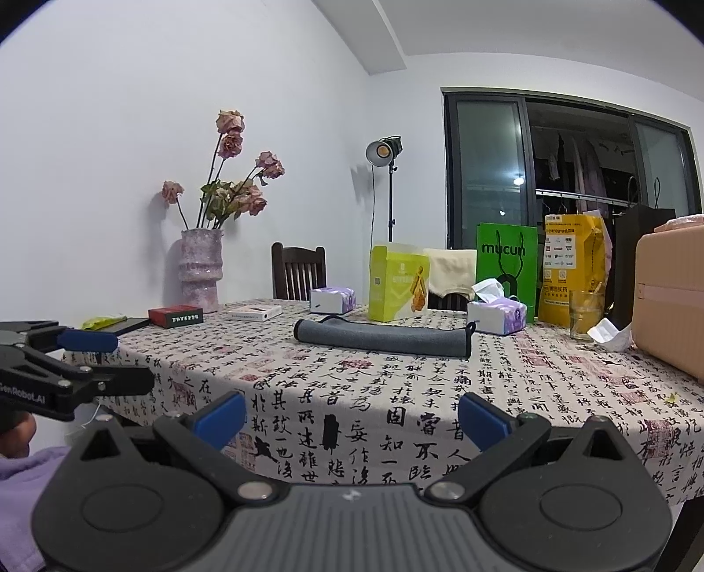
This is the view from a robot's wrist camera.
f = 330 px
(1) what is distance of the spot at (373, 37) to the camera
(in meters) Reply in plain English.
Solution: Depth: 1.71 m.
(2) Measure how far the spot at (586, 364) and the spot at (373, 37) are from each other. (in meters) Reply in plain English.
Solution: Roughly 2.47 m in a straight line.
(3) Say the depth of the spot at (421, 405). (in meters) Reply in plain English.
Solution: I'd say 0.31 m.
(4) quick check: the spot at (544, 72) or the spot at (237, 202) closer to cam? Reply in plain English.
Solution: The spot at (237, 202).
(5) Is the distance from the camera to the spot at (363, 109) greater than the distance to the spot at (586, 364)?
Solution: yes
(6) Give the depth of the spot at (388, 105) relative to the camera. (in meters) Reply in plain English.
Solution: That's 2.22 m.
